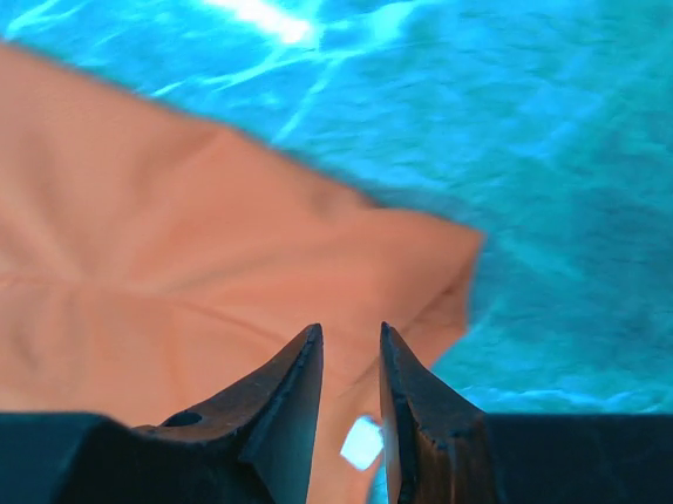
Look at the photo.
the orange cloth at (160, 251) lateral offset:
91 mm left
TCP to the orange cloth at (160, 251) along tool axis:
65 mm
